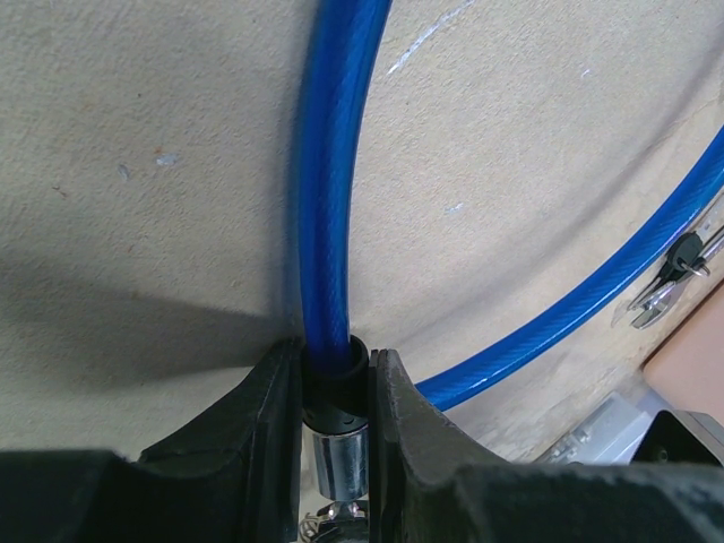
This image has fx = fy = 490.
Input: I'd like the distance from the camera to the point at (x=428, y=120).
A) 0.068 m
B) 0.126 m
Output: B) 0.126 m
Input: I'd like the distance from the camera to the point at (x=122, y=134).
A) 0.172 m
B) 0.087 m
C) 0.341 m
D) 0.675 m
Output: B) 0.087 m
Input: I'd like the distance from the camera to the point at (x=436, y=401).
A) 0.058 m
B) 0.098 m
C) 0.278 m
D) 0.165 m
Output: D) 0.165 m
Input: I'd like the distance from the camera to the point at (x=481, y=319).
A) 0.213 m
B) 0.389 m
Output: A) 0.213 m
Input: I'd like the distance from the camera to the point at (x=655, y=158).
A) 0.338 m
B) 0.137 m
C) 0.532 m
D) 0.215 m
Output: D) 0.215 m
Input: I'd like the distance from the camera to the point at (x=130, y=494).
A) 0.090 m
B) 0.042 m
Output: B) 0.042 m
Input: Distance between the point at (x=436, y=401) and the point at (x=481, y=319) please
A) 0.117 m
B) 0.060 m
Output: B) 0.060 m
Input: Report the depth value at the point at (x=367, y=80).
A) 0.213 m
B) 0.022 m
C) 0.047 m
D) 0.100 m
Output: D) 0.100 m
